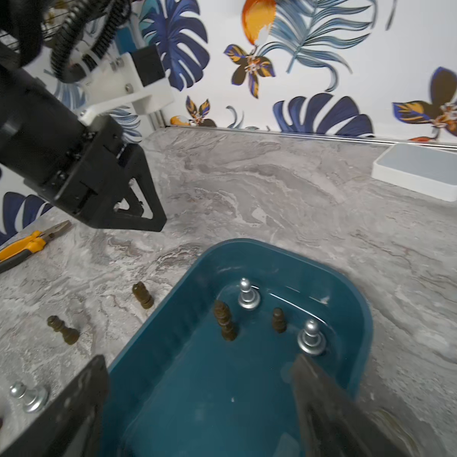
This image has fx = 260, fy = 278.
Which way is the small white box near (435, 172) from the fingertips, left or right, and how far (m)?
0.31 m right
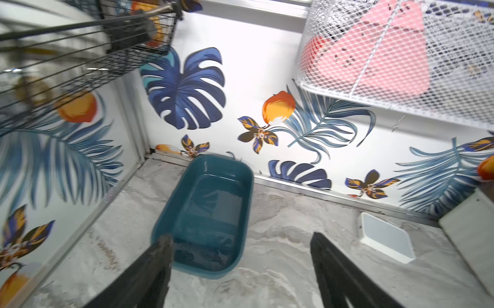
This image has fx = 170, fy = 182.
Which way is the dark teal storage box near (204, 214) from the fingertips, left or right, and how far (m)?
0.09 m left
